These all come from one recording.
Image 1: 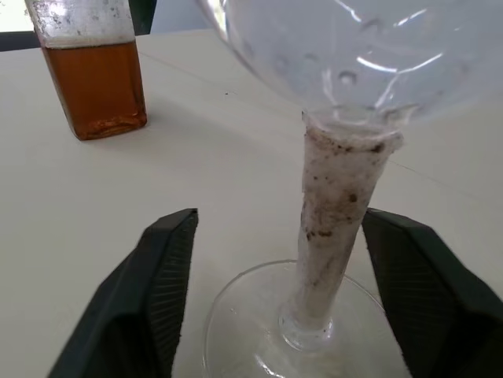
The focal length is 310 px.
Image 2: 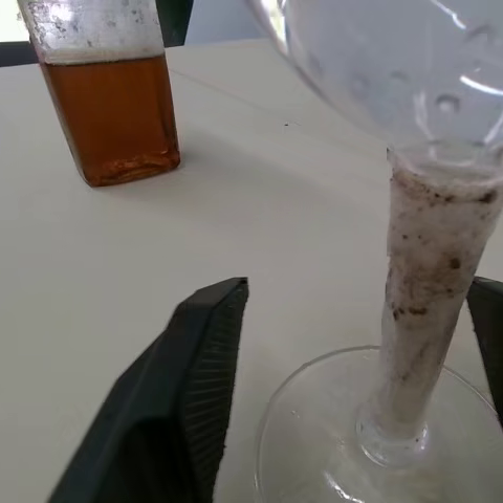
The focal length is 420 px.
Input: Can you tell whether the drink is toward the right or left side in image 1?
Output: Left
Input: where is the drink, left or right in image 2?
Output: Left
